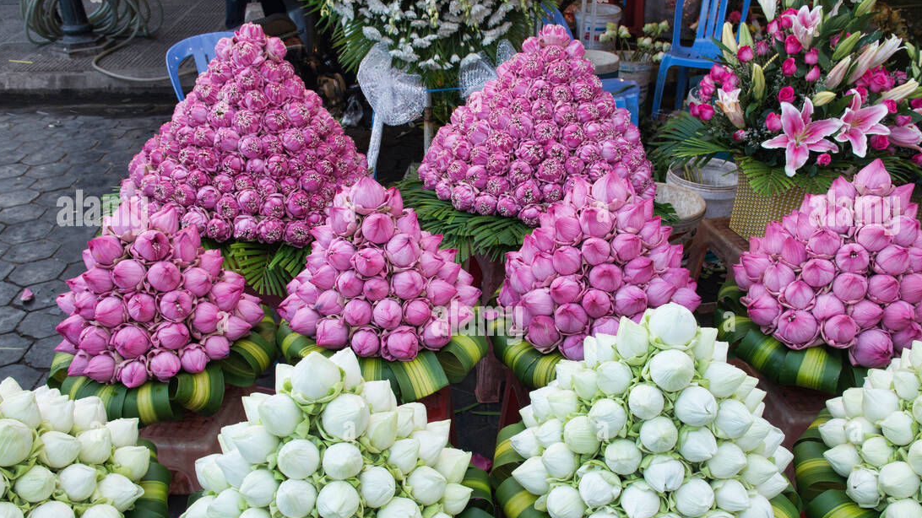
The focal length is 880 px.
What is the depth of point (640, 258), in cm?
159.6
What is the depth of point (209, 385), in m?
1.625
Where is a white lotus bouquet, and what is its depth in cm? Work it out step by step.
Location: (330, 491)
Edges: (183, 515), (464, 472)
Span in pixels = sqrt((464 - 183)^2 + (515 - 472)^2) = 284 px
True span: about 39.4 cm
Distance = focal length * true span / span in pixels = 880 * 39.4 / 284 = 122.1 cm
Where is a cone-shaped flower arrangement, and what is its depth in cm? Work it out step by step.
Location: (246, 148)
Edges: (124, 197), (323, 110)
Span in pixels = sqrt((323 - 124)^2 + (197 - 110)^2) = 217 px
True span: about 47.0 cm
Distance = focal length * true span / span in pixels = 880 * 47.0 / 217 = 190.6 cm
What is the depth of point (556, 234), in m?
1.620
